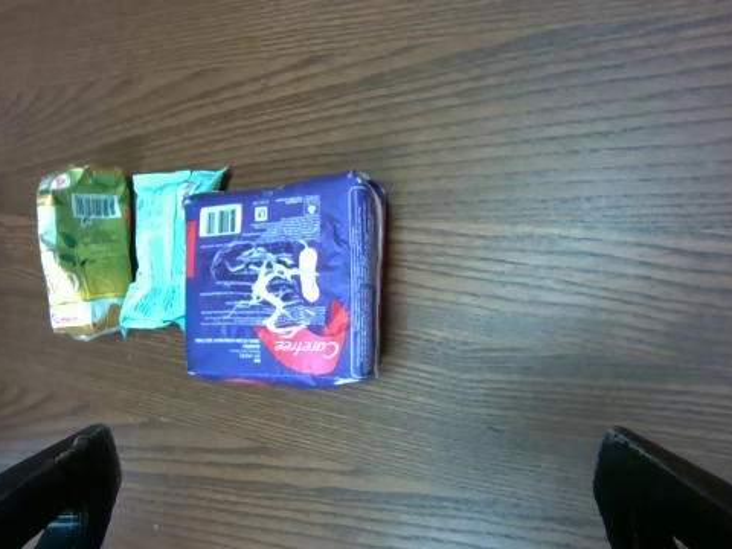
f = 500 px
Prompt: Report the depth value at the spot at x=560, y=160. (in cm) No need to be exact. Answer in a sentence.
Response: Its depth is about 29 cm.

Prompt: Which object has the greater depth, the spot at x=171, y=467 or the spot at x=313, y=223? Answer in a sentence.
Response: That's the spot at x=171, y=467.

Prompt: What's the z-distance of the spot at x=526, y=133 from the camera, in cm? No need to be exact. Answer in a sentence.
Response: I'd say 30 cm.

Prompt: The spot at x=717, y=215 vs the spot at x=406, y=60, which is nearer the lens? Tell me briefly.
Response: Should be the spot at x=717, y=215.

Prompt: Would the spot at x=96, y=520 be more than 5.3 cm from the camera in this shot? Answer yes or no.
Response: yes

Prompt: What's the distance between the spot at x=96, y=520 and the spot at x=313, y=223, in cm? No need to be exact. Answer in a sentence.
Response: That's roughly 21 cm.

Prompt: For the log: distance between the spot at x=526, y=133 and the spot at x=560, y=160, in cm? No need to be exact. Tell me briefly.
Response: ~3 cm

